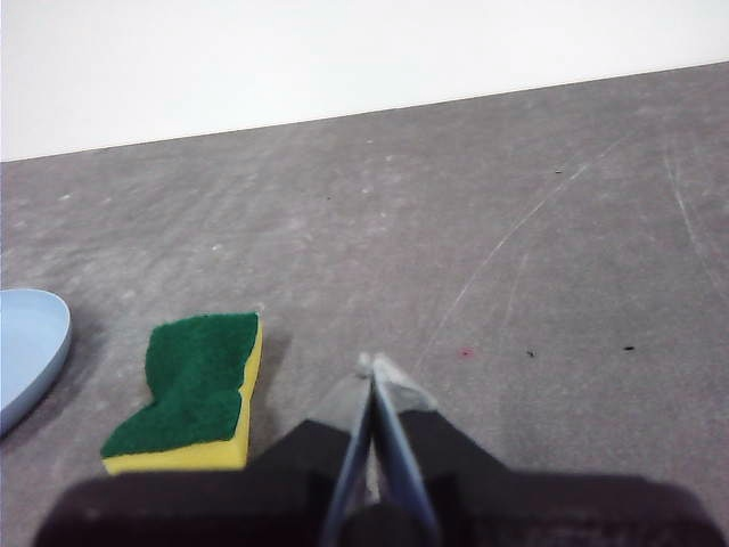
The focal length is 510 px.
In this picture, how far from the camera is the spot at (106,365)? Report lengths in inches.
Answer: 14.1
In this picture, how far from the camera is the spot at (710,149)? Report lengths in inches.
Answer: 18.7
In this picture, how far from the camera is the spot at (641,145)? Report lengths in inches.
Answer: 20.0
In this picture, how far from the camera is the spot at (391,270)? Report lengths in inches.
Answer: 15.6
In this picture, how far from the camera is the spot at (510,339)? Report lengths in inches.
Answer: 12.3
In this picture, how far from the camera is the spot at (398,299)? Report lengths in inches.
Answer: 14.4
